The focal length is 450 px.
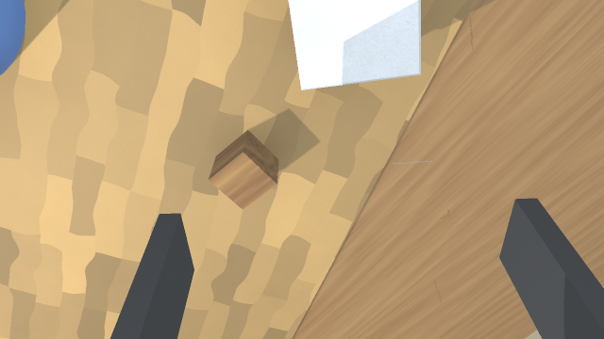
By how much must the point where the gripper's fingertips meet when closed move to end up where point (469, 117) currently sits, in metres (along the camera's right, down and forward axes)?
(0.063, -0.041, 0.076)

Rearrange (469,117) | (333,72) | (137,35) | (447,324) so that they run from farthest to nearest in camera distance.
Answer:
(447,324) > (469,117) > (137,35) > (333,72)

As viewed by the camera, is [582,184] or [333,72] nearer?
[333,72]

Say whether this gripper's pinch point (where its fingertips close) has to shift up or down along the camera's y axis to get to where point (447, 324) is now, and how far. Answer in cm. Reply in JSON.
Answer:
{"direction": "down", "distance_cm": 7.6}

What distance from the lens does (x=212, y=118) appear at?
19.9 cm

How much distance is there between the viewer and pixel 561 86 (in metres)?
0.196

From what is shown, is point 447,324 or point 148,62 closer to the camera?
point 148,62

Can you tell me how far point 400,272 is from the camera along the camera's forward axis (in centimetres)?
25.2

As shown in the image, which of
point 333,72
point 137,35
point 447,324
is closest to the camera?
point 333,72

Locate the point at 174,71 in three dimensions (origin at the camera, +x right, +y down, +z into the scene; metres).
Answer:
(-0.053, -0.041, 0.188)

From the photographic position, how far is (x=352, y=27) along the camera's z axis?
14.5 centimetres

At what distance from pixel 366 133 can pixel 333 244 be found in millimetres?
66

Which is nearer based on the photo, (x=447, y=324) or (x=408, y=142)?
(x=408, y=142)

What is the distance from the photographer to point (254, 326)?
0.884 ft

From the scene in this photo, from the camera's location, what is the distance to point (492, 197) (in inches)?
8.89

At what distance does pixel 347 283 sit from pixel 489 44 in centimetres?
14.5

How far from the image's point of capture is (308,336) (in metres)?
0.279

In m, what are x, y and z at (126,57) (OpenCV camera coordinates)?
(-0.072, -0.046, 0.185)

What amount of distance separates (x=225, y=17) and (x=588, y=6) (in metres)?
0.143

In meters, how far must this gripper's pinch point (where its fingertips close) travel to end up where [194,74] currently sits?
0.102

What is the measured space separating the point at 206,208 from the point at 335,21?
120 mm

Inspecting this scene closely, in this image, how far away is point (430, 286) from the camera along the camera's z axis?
0.257m

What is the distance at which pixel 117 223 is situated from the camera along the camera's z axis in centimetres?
23.0

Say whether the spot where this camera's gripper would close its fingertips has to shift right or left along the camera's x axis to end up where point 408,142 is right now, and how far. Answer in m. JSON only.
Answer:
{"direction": "right", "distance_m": 0.037}

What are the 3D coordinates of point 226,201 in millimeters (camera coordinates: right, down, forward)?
(-37, 16, 223)

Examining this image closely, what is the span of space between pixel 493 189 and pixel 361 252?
74 millimetres

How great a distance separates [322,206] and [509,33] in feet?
0.367
